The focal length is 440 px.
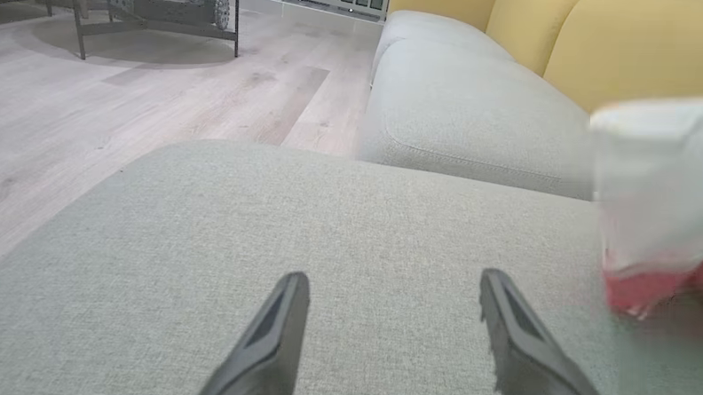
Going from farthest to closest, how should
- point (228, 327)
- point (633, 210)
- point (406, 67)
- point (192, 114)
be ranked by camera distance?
point (192, 114) > point (406, 67) > point (228, 327) > point (633, 210)

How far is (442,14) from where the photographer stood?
7.888ft

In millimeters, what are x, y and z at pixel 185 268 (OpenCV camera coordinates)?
(-110, 48, 297)

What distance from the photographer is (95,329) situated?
0.813 ft

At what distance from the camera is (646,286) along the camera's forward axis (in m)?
0.267

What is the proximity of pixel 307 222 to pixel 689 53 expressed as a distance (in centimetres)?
85.2

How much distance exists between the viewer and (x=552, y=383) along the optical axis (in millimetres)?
67

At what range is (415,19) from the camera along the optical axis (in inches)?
81.76

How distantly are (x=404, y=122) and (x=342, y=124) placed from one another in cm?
90.1

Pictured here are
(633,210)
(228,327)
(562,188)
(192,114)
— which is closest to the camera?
(633,210)

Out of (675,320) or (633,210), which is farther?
(675,320)

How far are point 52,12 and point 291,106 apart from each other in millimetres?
1546

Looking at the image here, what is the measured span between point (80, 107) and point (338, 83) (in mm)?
1048

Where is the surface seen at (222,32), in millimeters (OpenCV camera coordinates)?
(-638, -820, 2244)

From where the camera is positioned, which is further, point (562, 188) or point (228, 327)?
point (562, 188)

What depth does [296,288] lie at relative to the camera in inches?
3.72

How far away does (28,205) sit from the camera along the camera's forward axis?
944mm

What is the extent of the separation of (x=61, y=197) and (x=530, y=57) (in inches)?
59.60

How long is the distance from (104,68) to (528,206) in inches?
68.78

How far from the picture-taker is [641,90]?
889 mm

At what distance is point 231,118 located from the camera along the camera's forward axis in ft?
4.901

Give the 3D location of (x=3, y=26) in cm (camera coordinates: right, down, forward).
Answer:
(-150.6, -74.2, 197.2)
